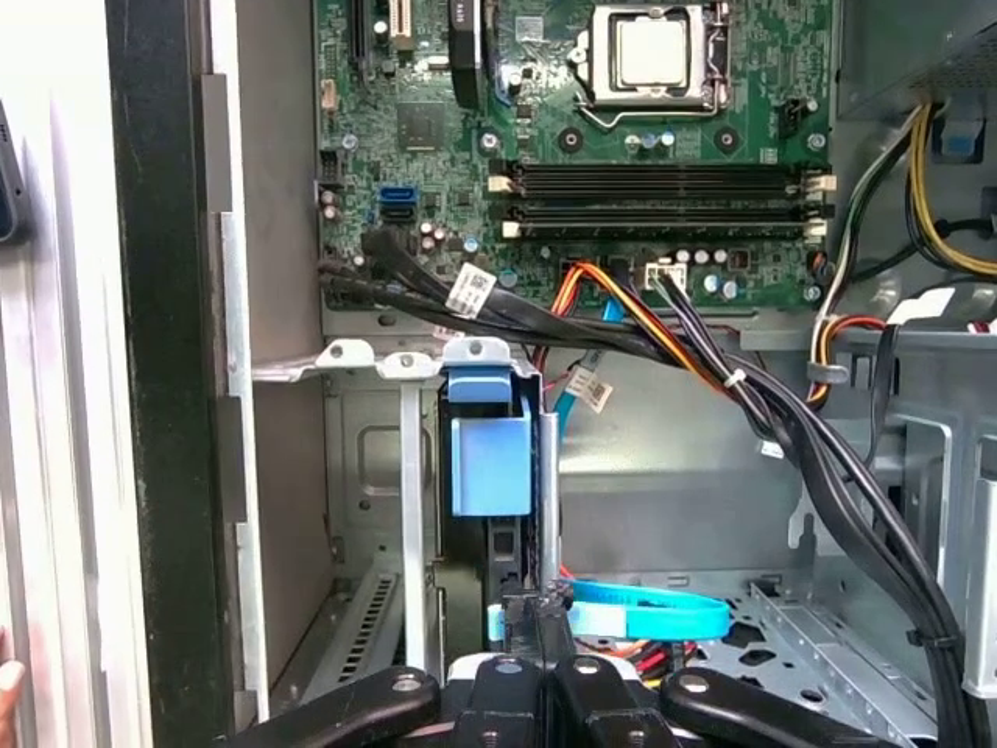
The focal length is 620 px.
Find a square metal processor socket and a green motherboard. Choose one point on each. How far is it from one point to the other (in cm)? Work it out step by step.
Square metal processor socket: pixel (651, 45), depth ≈ 28.6 cm
Green motherboard: pixel (396, 128), depth ≈ 29.1 cm
Gap across the image ≈ 12.6 cm
Depth gap = 29.1 − 28.6 = 0.5 cm
Total distance = √(gap across the image² + depth gap²) = √(12.6² + 0.5²) = 12.6 cm
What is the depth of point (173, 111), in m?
0.139
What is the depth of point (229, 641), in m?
0.154
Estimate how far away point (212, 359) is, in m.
0.147
